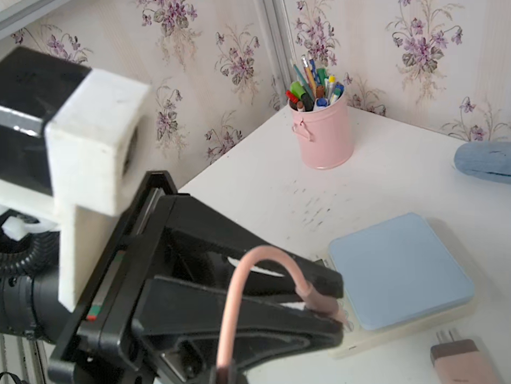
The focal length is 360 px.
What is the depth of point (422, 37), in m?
0.58
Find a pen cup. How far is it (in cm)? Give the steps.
Pixel: (321, 129)
Edges: (299, 143), (350, 129)
Size in the image = √((350 - 299)² + (143 - 129)²) = 53 px
Real size ≈ 8.7 cm
Distance from the camera = focal length · real size / size in the image = 360 · 8.7 / 53 = 59.1 cm
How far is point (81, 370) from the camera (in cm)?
13.6
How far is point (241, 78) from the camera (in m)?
0.83
